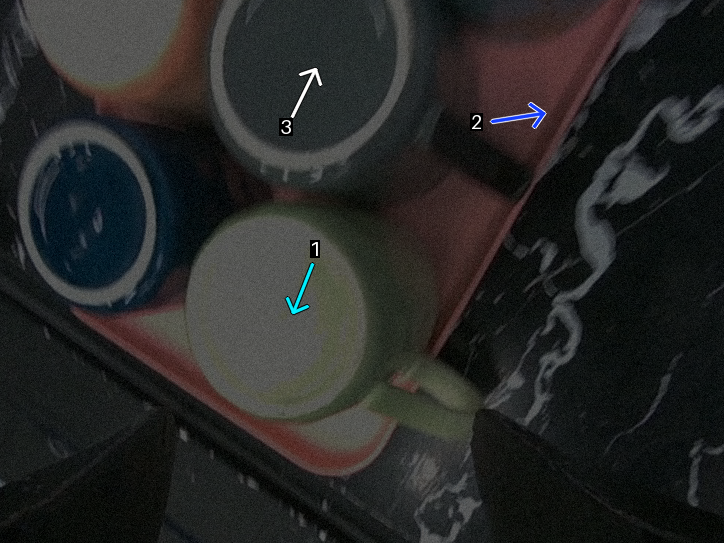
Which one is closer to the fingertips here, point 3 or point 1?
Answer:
point 1
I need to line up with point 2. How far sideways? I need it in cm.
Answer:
right by 9.3
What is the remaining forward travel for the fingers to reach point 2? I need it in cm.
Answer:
14.6
